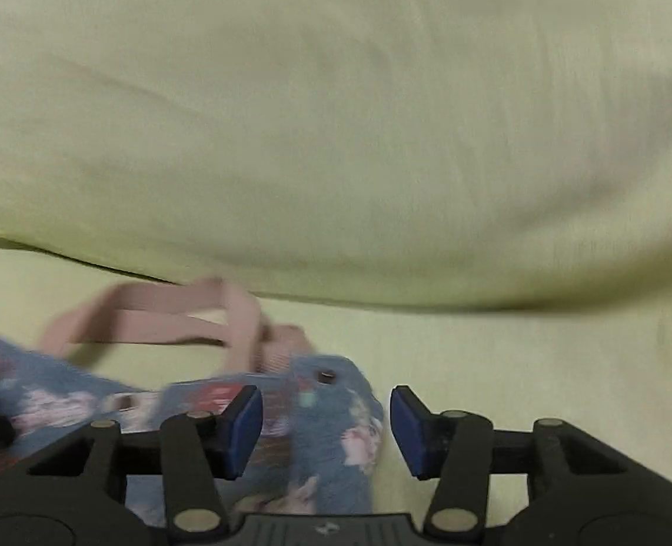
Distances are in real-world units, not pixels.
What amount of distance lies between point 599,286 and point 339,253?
21.3 cm

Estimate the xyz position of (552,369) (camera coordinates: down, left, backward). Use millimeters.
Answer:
(74, -172, -313)

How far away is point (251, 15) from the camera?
0.858ft

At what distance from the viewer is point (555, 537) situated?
1.86 inches

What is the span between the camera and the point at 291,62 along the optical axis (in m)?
0.272

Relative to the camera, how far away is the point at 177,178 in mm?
319

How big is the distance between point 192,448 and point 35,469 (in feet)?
0.106

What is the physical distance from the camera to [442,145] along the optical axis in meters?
0.279

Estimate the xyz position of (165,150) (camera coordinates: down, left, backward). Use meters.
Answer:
(-0.095, 0.130, -0.311)

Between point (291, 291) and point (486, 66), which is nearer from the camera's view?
point (486, 66)

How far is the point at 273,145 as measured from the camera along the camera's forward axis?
297 millimetres

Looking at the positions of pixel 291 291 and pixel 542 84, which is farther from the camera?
pixel 291 291

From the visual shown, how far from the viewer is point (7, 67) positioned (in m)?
0.302

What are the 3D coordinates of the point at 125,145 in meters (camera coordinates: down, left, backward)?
(-0.104, 0.169, -0.315)

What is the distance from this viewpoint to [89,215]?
0.352 metres

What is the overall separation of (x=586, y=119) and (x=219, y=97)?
25.5 centimetres

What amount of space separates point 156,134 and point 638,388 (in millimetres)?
434

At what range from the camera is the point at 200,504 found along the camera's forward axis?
2.32 inches

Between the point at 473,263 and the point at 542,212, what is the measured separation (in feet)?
0.209

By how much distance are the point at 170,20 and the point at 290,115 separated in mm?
120
